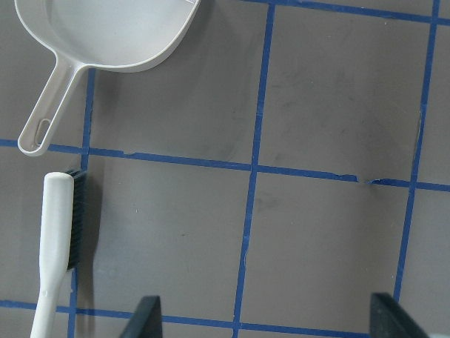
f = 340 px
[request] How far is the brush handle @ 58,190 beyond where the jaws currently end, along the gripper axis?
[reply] ~283 millimetres
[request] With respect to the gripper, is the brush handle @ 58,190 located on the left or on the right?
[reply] left
